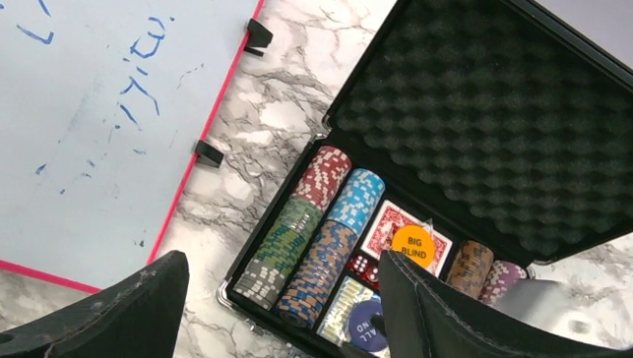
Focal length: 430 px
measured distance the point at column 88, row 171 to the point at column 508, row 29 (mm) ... 336
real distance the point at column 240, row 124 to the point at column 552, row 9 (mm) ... 433
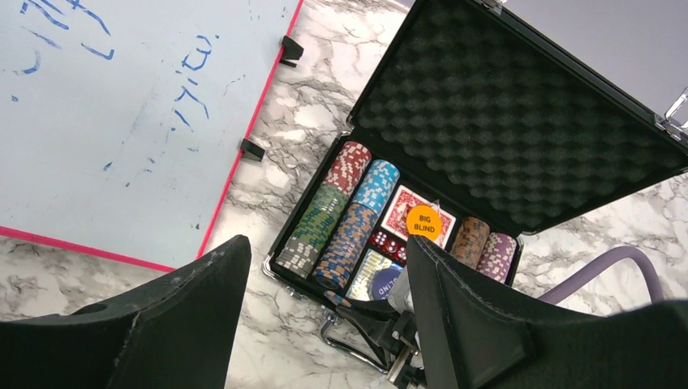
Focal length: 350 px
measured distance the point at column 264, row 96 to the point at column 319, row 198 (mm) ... 151
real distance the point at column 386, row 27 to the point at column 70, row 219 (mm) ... 498
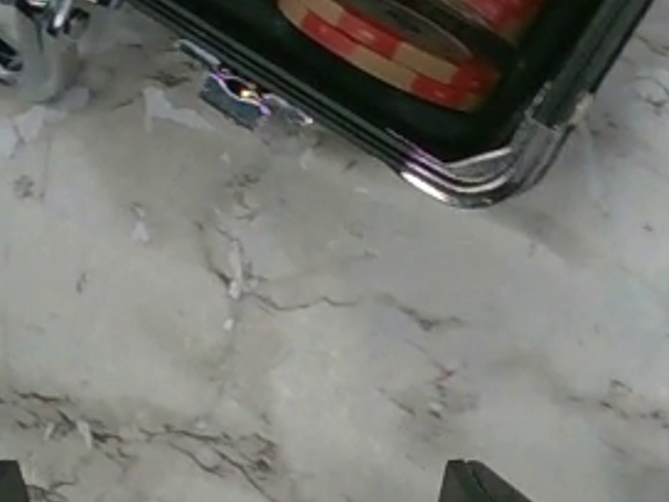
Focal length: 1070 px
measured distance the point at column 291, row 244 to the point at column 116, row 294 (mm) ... 43
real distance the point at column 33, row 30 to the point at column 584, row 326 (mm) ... 122
